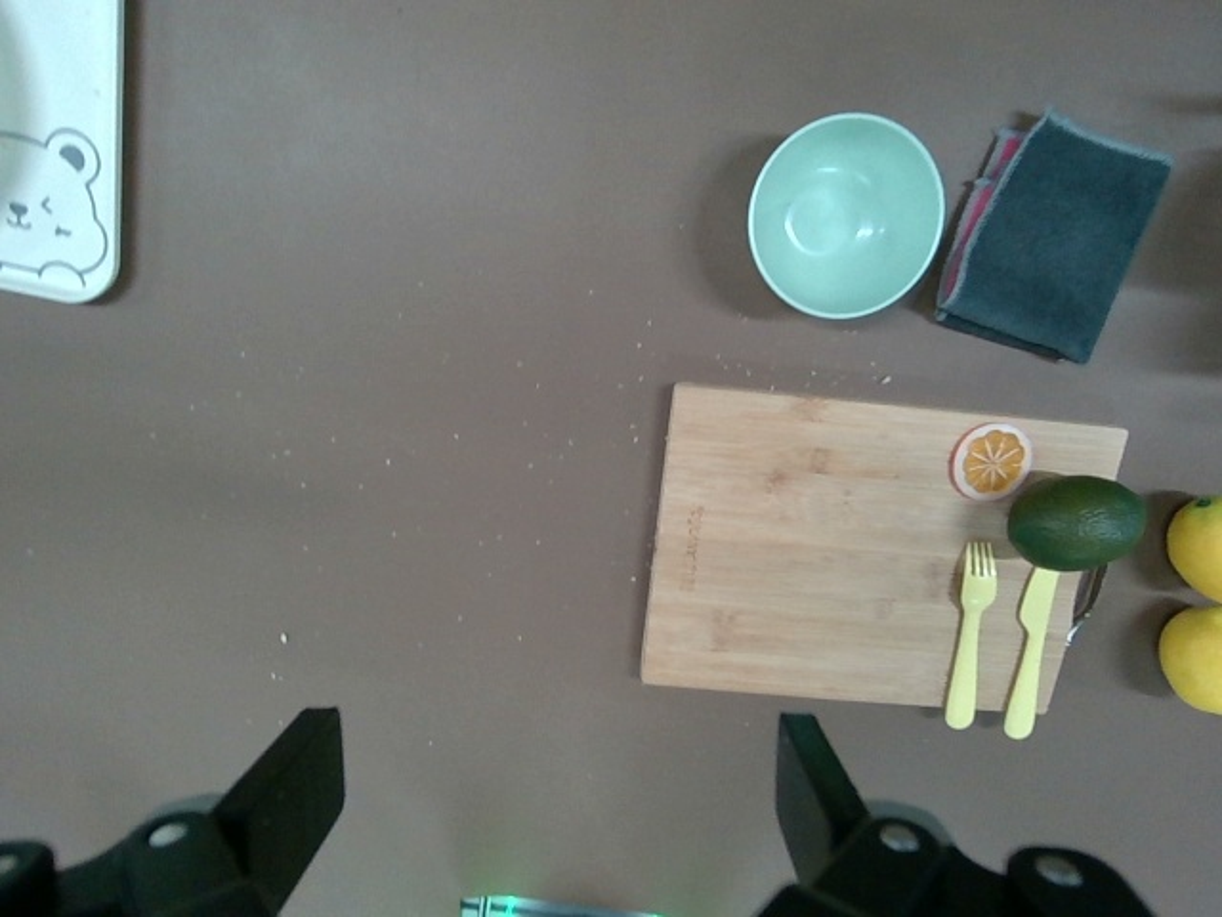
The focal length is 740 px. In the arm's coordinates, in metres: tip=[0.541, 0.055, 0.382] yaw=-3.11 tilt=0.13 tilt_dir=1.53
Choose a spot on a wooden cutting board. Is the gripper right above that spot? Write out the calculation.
Wooden cutting board: pixel (816, 524)
Spot straight below the gripper: (600, 414)
Gap right in the picture ≈ 0.159 m
Gap up in the picture ≈ -0.081 m
Picture right, in the arm's axes = (cos(yaw), sin(yaw)) = (cos(-3.11), sin(-3.11)) = (-1.000, -0.032)
Picture up, in the arm's axes = (-sin(yaw), cos(yaw)) = (0.032, -1.000)
Move = gap right * picture right + gap up * picture up = 0.159 * (-1.000, -0.032) + (-0.081) * (0.032, -1.000) = (-0.162, 0.076) m
Goal = tip + move = (0.541, 0.055) + (-0.162, 0.076) = (0.379, 0.131) m
Distance to move = sqrt((-0.162)^2 + 0.076^2) = 0.179 m
Lined up (within 0.02 m)? 0.179 >= 0.02, so no
